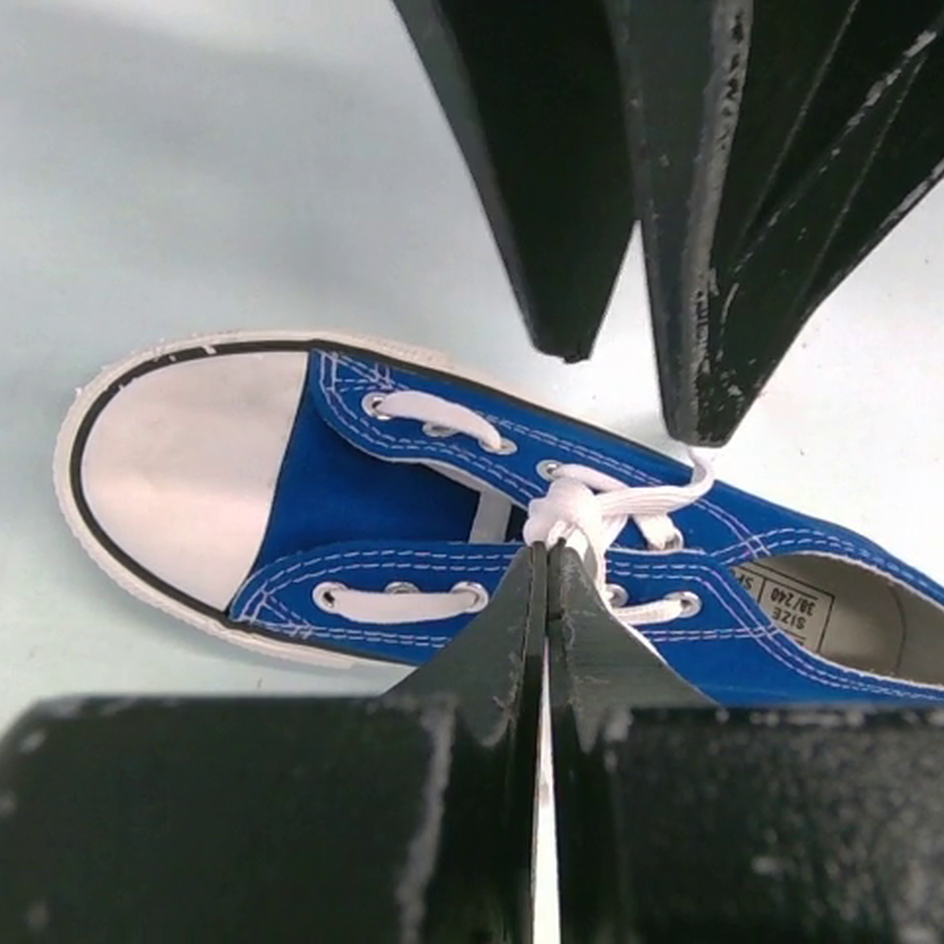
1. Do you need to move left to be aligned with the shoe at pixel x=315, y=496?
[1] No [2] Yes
2
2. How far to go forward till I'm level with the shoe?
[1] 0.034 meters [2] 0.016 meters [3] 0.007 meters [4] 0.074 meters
1
